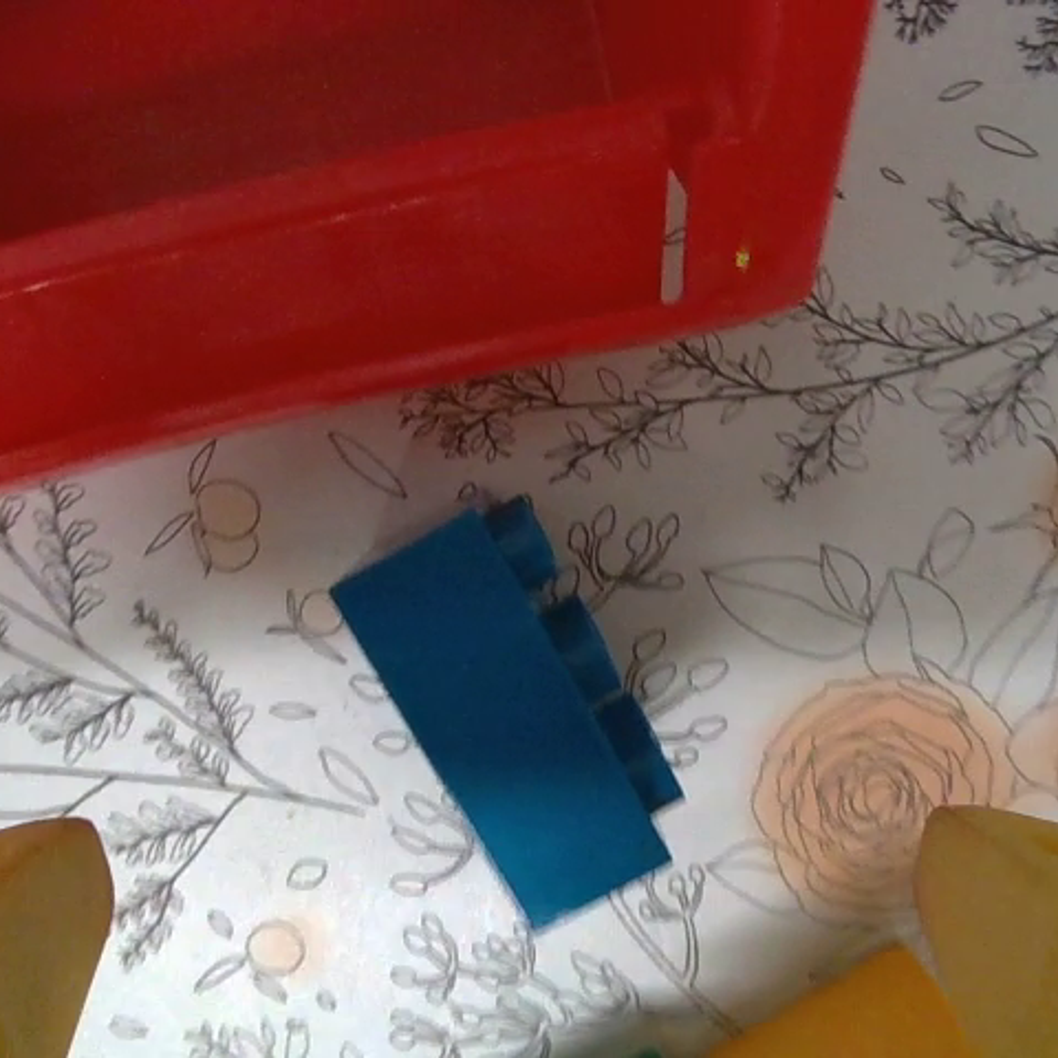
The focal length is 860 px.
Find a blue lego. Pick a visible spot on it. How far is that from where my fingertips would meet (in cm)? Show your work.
Where the fingertips would meet: pixel (515, 856), depth ≈ 9.3 cm
Blue lego: pixel (510, 695), depth ≈ 9.7 cm
Forward = object depth - fingertip depth = 9.7 - 9.3 = 0.4 cm
Right of the fingertips ≈ -0.1 cm
Down from the fingertips ≈ -1.7 cm
Distance = sqrt(forward^2 + right^2 + down^2) = sqrt(0.4^2 + (-0.1)^2 + (-1.7)^2) = 1.7 cm
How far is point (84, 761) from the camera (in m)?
0.131
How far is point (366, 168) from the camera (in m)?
0.077
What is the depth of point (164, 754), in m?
0.131
